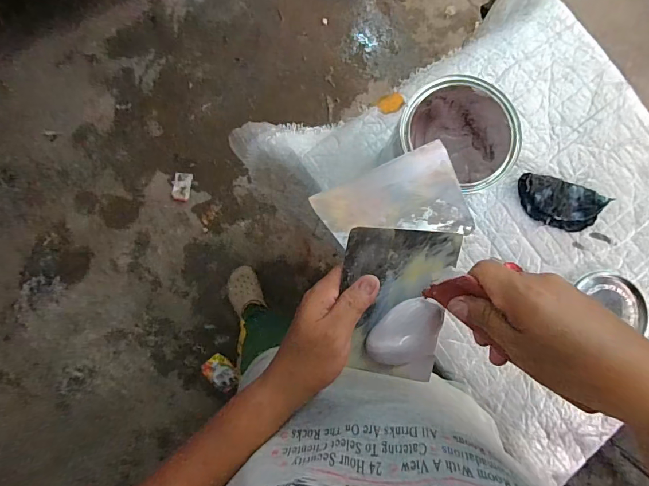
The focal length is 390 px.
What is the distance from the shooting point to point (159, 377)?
55.44 inches

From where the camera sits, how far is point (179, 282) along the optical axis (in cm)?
145.8

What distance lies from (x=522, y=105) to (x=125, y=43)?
1.560 m

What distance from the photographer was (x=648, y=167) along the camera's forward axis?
2.456 ft

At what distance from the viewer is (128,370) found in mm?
1424

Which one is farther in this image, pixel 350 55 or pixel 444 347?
pixel 350 55

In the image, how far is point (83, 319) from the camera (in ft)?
4.688

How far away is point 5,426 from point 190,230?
0.931 m

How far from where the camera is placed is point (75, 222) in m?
1.461

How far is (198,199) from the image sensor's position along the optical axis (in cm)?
147.4

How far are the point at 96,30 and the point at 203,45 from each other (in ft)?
1.407

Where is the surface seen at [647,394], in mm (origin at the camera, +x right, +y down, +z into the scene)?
(194, 91, 235)

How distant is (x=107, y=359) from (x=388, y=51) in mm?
1588

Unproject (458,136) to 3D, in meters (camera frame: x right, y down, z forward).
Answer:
(0.214, -0.171, 0.626)

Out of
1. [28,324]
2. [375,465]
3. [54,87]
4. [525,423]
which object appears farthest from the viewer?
[54,87]

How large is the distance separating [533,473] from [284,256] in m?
0.985

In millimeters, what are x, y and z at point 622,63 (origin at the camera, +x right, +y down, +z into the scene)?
(1223, -735, 1605)

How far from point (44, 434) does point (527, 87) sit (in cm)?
183.5

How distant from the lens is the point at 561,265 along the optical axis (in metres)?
0.727

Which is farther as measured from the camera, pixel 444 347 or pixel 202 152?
pixel 202 152

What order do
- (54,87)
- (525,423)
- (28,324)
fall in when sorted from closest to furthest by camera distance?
(525,423) < (28,324) < (54,87)

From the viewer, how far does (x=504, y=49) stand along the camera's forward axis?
750 mm
